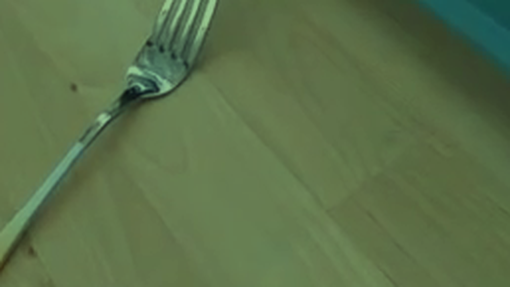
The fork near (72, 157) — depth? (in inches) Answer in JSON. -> {"estimate_in": 9.9}
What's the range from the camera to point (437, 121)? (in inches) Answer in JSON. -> {"estimate_in": 9.2}
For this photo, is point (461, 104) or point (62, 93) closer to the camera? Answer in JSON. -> {"estimate": "point (461, 104)"}
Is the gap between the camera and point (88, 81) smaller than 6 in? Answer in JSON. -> {"estimate": false}
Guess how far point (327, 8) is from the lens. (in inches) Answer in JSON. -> {"estimate_in": 10.5}
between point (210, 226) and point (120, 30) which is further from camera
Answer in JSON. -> {"estimate": "point (120, 30)"}
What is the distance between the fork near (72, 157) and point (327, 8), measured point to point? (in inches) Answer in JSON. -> {"estimate_in": 4.6}
